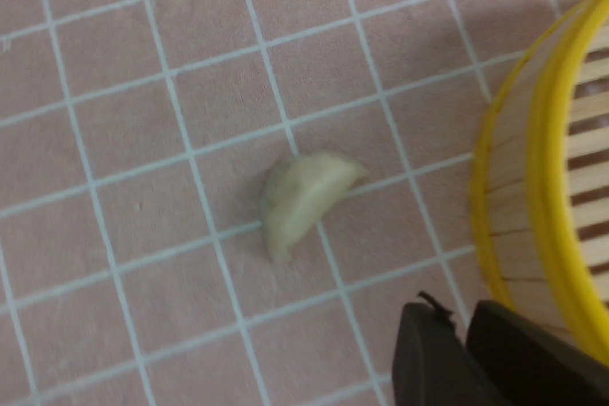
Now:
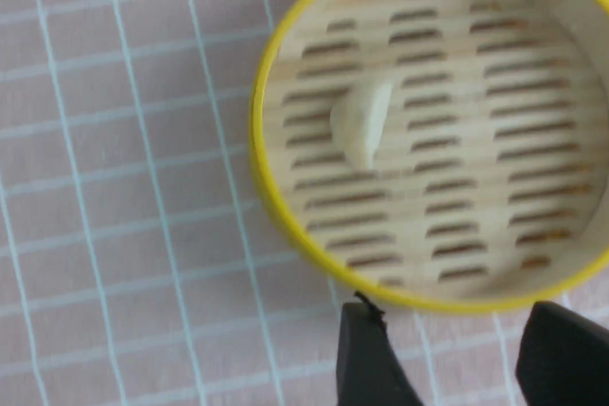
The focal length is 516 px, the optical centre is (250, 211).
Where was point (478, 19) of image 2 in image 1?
out of view
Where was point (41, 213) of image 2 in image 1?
[204, 391]
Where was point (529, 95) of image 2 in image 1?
out of view
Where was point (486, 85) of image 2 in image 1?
out of view
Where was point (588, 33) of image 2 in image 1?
out of view
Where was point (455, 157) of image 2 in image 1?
out of view
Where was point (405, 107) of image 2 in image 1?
out of view
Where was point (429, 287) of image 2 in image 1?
out of view
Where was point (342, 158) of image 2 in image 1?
out of view
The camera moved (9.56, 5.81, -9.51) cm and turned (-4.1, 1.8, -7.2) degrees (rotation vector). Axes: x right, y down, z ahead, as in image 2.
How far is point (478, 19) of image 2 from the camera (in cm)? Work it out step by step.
Match in image 1: out of view, so can't triangulate
Depth by eye ≈ 30.4 cm
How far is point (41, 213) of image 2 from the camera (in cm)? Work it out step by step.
Match in image 1: (204, 391)
Lens distortion: small
With the camera's turn undone = (204, 391) rotated by (4.1, -1.8, 7.2) degrees = (169, 343)
Shift in y = 343 - 213 = 130 px
Pixels from centre = 343 - 211 = 132 px
Depth = (focal length × move down - pixels from centre × move ahead) / shift = (516 × 5.81 - 132 × (-9.51)) / 130 = (2997.96 - (-1255.32)) / 130 = 4253.28 / 130 = 32.7 cm
